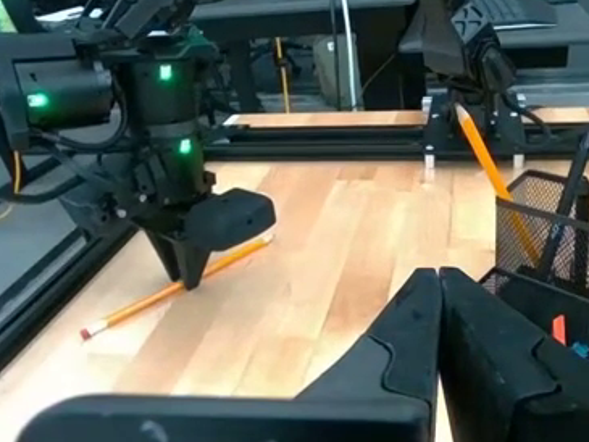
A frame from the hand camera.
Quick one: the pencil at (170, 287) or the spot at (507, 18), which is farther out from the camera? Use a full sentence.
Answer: Between the spot at (507, 18) and the pencil at (170, 287), the greater distance from the camera belongs to the spot at (507, 18).
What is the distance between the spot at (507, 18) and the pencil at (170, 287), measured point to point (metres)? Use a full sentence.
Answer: The spot at (507, 18) and the pencil at (170, 287) sit about 0.816 metres from each other.
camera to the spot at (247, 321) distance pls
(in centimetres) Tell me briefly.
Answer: The depth of the spot at (247, 321) is 44.5 centimetres.
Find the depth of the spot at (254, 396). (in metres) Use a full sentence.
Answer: The estimated depth of the spot at (254, 396) from the camera is 0.377 metres.
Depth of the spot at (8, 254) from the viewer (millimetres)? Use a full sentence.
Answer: Seen from the camera, the spot at (8, 254) lies at a depth of 2360 millimetres.
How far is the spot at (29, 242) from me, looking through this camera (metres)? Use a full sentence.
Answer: Along the camera's viewing axis, the spot at (29, 242) is 2.430 metres out.
